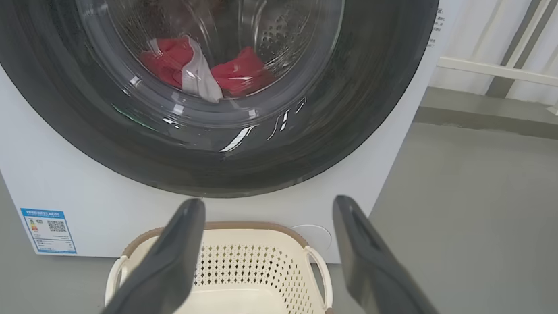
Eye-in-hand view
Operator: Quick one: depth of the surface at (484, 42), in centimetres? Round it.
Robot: That's 132 centimetres.
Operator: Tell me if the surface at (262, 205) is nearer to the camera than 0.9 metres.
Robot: yes
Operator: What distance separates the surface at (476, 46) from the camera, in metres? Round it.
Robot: Estimated at 1.35 metres.
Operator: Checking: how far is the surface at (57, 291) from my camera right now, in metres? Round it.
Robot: Approximately 0.54 metres.
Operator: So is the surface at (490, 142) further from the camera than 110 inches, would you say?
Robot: no
